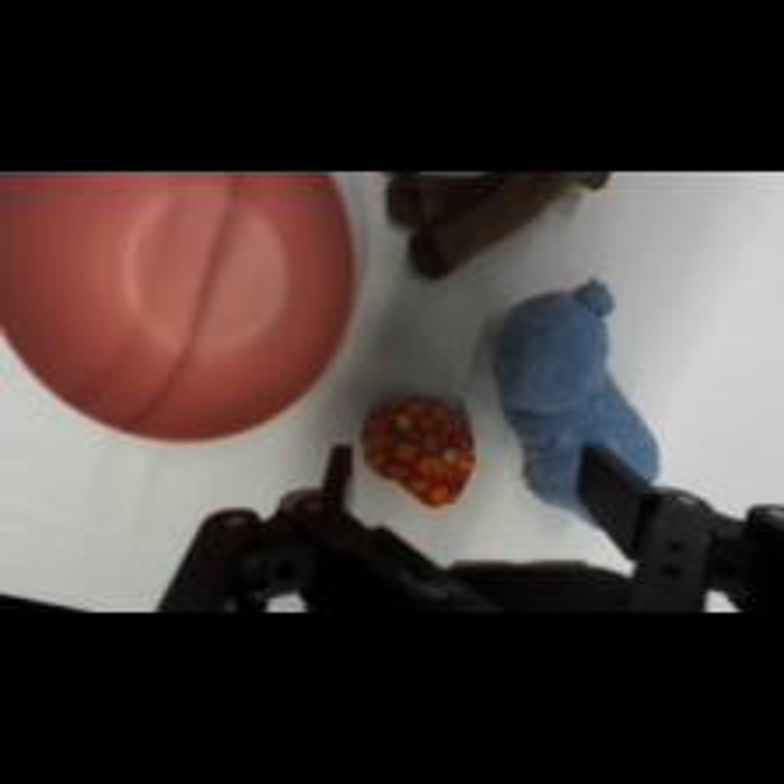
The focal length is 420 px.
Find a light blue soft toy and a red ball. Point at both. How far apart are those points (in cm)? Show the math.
Light blue soft toy: pixel (568, 400), depth ≈ 22.9 cm
Red ball: pixel (418, 449), depth ≈ 24.2 cm
Difference across the image ≈ 8.5 cm
Depth difference = 24.2 − 22.9 = 1.3 cm
Distance = √(difference across the image² + depth difference²) = √(8.5² + 1.3²) = 8.6 cm
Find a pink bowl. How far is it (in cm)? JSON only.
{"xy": [166, 299], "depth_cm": 26.0}
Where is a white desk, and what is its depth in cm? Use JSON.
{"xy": [736, 299], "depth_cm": 29.6}
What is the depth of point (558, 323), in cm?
21.6
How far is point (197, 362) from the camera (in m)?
0.265
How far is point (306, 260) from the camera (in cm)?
25.2
